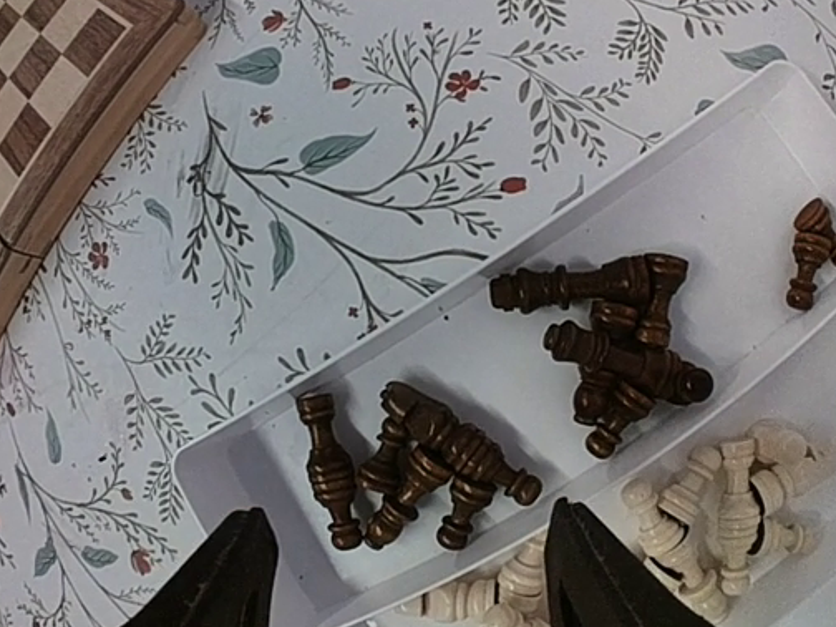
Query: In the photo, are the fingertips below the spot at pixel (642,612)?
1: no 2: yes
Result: 1
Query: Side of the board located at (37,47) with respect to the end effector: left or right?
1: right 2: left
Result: 2
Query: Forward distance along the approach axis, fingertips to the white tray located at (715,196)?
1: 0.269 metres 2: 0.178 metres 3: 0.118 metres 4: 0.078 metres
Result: 3
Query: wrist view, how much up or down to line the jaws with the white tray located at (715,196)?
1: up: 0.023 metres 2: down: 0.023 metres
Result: 1
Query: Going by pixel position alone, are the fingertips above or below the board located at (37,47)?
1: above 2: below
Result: 2
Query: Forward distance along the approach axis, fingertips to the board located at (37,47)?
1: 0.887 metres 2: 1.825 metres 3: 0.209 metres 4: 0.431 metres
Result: 3
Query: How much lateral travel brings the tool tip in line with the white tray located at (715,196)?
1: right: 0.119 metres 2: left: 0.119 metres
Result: 1
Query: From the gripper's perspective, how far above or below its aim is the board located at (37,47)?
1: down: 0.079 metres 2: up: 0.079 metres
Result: 2
